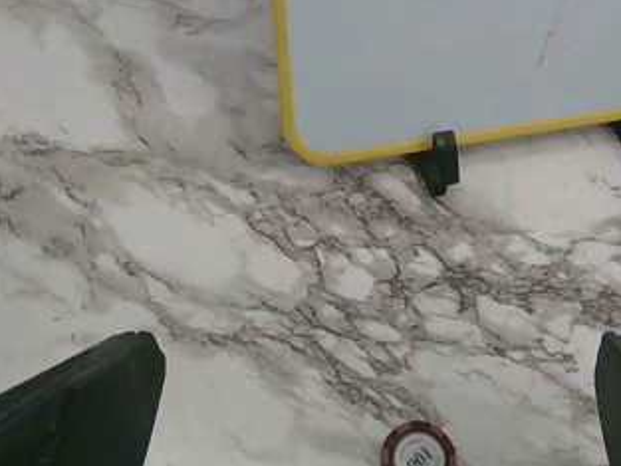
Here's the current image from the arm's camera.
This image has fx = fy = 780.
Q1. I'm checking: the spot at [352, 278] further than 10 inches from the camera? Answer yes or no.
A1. Yes

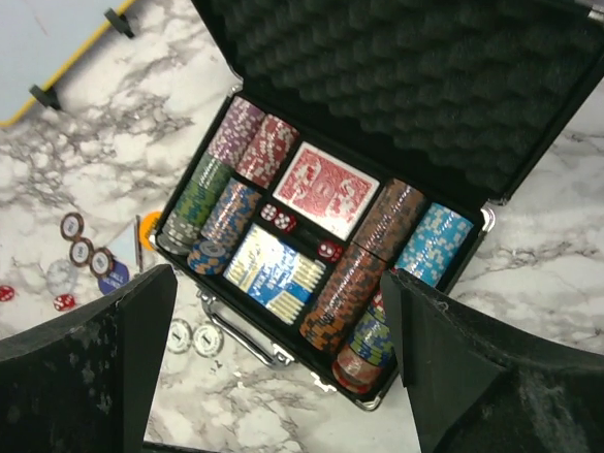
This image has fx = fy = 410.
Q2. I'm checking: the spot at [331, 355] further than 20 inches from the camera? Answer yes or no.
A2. No

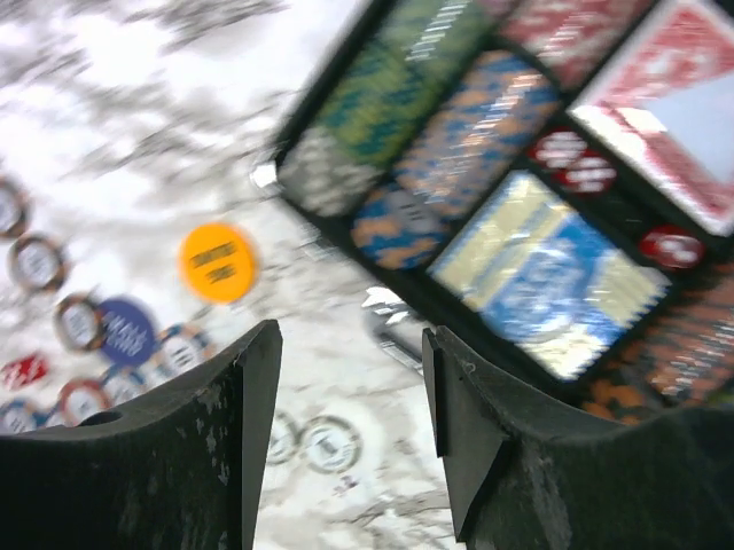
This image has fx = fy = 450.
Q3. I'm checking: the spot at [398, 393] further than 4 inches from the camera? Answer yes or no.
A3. Yes

